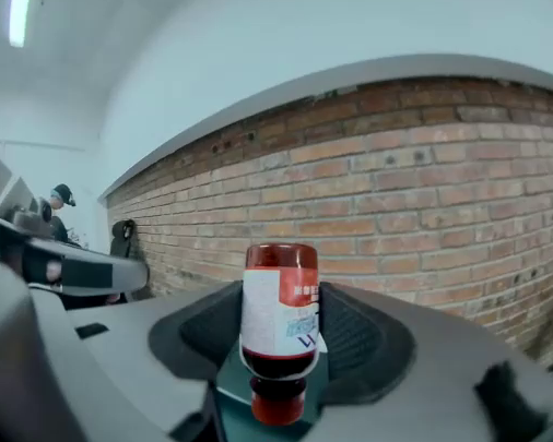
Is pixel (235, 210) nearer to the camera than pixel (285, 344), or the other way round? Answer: The closer one is pixel (285, 344).
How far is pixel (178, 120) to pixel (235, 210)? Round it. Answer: Approximately 45cm.
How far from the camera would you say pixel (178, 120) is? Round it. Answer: Looks like 55cm.
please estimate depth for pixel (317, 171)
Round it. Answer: 48cm, roughly.
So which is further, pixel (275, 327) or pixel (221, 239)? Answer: Pixel (221, 239) is farther.
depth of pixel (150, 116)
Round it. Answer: 67cm, roughly.
